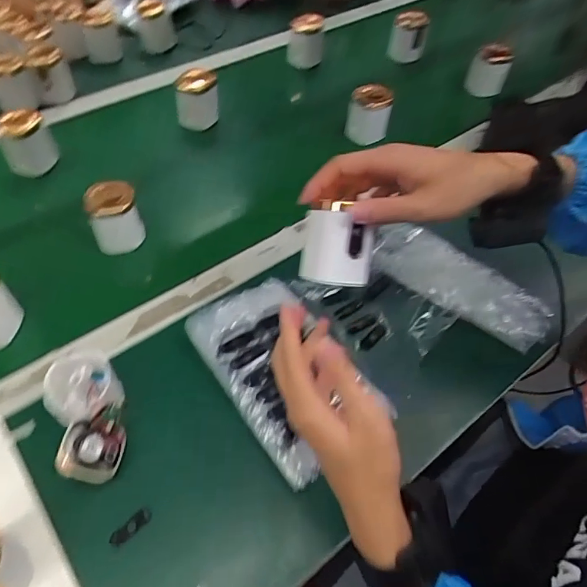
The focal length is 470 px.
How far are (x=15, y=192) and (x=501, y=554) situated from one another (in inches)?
33.18

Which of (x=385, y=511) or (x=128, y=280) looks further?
(x=128, y=280)

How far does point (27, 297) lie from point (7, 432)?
1.071 feet

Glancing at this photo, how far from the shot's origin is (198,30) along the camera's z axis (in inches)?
38.19

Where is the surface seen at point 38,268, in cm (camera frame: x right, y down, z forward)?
(-39.1, -3.8, 72.2)

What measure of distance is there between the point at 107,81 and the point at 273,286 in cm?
55.7

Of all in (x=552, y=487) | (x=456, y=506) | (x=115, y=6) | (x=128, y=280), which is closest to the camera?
(x=456, y=506)

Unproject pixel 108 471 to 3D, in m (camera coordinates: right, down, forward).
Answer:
(-0.168, 0.162, 0.428)

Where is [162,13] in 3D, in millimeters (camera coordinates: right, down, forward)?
(-249, -533, 897)

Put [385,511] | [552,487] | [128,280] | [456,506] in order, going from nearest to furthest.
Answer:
[385,511], [456,506], [552,487], [128,280]

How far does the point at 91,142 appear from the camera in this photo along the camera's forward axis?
0.744 m

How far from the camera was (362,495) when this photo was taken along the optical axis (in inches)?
13.39

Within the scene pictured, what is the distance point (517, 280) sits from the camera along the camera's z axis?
1.840 feet

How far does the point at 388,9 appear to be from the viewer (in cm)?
106.1

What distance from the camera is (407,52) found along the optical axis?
3.018ft

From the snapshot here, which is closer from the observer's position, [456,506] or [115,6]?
[456,506]

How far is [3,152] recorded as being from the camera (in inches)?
27.38

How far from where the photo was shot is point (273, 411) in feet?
1.535

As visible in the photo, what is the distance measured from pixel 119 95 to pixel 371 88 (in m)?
0.446

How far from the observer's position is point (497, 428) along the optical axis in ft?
2.018

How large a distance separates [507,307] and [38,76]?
787 mm

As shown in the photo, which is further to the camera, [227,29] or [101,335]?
[227,29]

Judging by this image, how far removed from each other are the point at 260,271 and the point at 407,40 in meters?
0.600
